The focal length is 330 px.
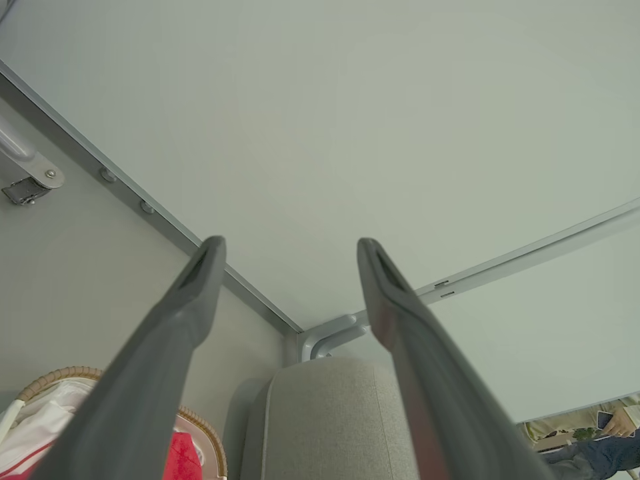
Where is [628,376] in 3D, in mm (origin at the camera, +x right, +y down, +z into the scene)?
(1089, 483, 1221)

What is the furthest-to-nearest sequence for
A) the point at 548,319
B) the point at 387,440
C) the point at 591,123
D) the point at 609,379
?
the point at 609,379 → the point at 548,319 → the point at 591,123 → the point at 387,440

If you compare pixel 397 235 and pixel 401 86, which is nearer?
pixel 401 86

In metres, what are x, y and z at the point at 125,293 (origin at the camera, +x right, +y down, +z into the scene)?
(-0.367, 0.103, 0.579)

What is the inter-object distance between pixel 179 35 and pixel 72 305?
46.3 centimetres

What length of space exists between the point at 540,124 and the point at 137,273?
0.80 m

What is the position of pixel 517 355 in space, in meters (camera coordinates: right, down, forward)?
(0.622, 0.365, 1.093)

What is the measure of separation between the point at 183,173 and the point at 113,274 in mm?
235

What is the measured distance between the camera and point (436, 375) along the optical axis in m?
0.06

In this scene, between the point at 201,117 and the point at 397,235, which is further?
the point at 397,235

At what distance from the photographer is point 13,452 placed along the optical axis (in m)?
0.27

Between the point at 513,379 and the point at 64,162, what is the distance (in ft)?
4.81

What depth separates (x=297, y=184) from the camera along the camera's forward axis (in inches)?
25.46

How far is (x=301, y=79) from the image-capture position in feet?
1.69

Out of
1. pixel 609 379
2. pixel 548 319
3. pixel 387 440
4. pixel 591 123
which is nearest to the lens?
pixel 387 440

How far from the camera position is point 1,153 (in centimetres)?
43.7

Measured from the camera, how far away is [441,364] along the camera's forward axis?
0.07 metres

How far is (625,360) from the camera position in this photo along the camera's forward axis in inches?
45.09

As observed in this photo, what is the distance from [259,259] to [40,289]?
0.43 m

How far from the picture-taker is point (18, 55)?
17.55 inches

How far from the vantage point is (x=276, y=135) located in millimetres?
575

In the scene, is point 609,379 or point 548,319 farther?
point 609,379

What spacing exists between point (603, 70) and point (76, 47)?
0.84m
